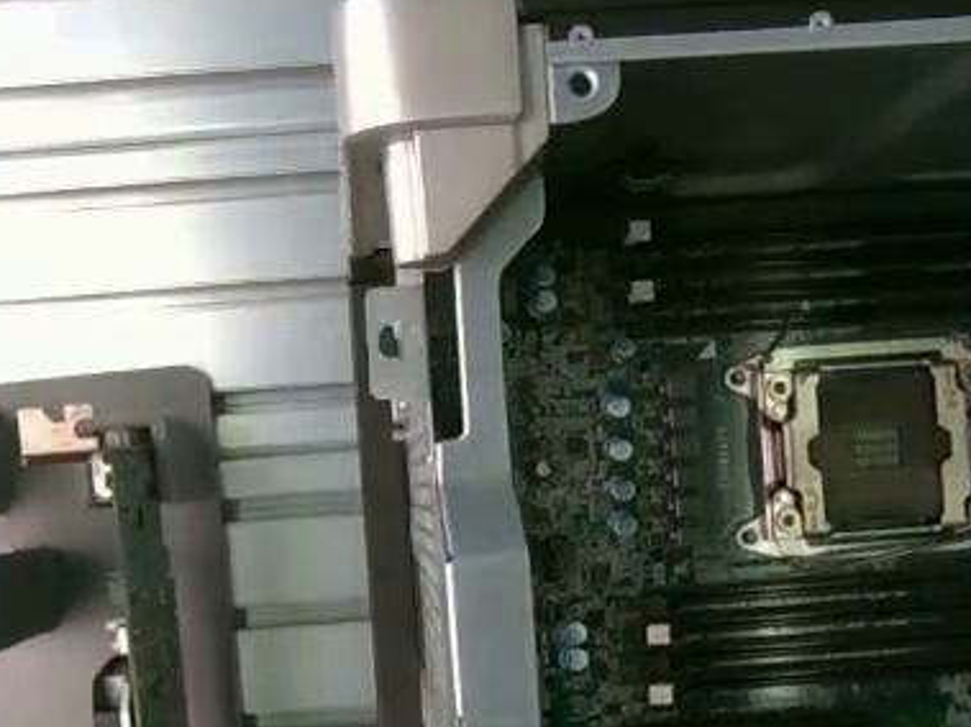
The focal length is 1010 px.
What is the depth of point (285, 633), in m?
0.37
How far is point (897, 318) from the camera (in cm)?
35.5
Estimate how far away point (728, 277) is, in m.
0.35
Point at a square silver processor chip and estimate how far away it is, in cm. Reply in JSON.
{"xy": [877, 431], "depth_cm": 35.3}
